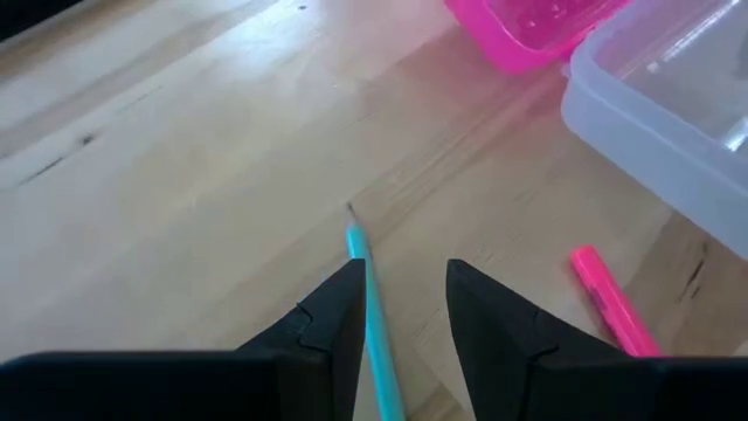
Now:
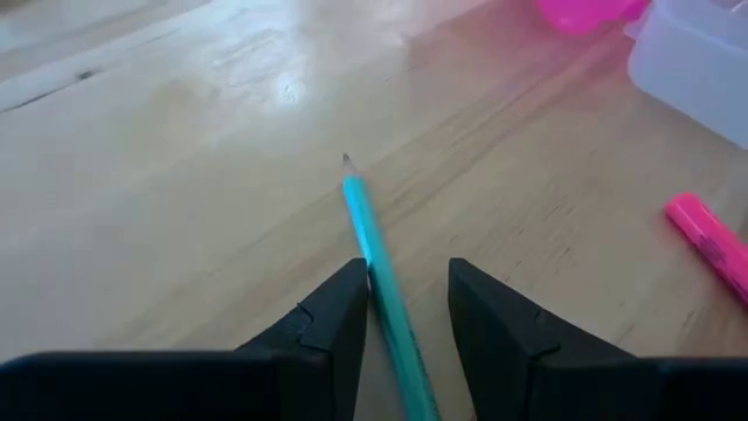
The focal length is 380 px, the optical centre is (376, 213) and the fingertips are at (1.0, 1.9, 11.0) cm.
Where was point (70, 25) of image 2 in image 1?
[70, 90]
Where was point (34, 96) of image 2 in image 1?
[44, 166]
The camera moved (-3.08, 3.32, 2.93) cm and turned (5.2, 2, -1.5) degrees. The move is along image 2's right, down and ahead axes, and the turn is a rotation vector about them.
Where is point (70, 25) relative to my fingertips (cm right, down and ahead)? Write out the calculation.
In image 1: (70, 90)
Lens distortion: small
With the camera's turn undone = (70, 90) rotated by (-5.2, -2, 1.5) degrees = (59, 116)
Shift in y = 116 - 25 = 91 px
Pixels from centre = 116 - 213 = -97 px
Depth = (focal length × move down - pixels from centre × move ahead) / shift = (380 × 3.32 - (-97) × 2.93) / 91 = (1261.6 - (-284.21)) / 91 = 1545.81 / 91 = 17.0 cm
Right of the camera ≈ -13.9 cm
Down from the camera ≈ -8.6 cm
Offset = (right, down, depth) - fingertips = (-13.9, -8.6, 17.0) - (1.0, 1.9, 11.0) = (-14.9, -10.5, 6.0) cm
Between the fingers? no
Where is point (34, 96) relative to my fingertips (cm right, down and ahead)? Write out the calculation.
In image 1: (44, 166)
Lens distortion: small
With the camera's turn undone = (44, 166) rotated by (-5.2, -2, 1.5) degrees = (24, 191)
Shift in y = 191 - 96 = 95 px
Pixels from centre = 191 - 213 = -22 px
Depth = (focal length × move down - pixels from centre × move ahead) / shift = (380 × 3.32 - (-22) × 2.93) / 95 = (1261.6 - (-64.46)) / 95 = 1326.06 / 95 = 14.0 cm
Right of the camera ≈ -12.8 cm
Down from the camera ≈ -4.3 cm
Offset = (right, down, depth) - fingertips = (-12.8, -4.3, 14.0) - (1.0, 1.9, 11.0) = (-13.8, -6.2, 3.0) cm
Between the fingers? no
